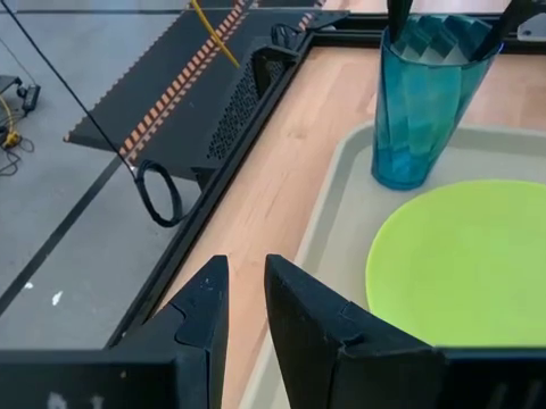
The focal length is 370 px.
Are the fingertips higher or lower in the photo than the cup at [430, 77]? lower
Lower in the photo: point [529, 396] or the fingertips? point [529, 396]
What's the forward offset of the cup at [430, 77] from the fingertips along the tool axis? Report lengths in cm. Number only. 21.1
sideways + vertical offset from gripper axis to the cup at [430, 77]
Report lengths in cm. right by 15.6, up by 5.4
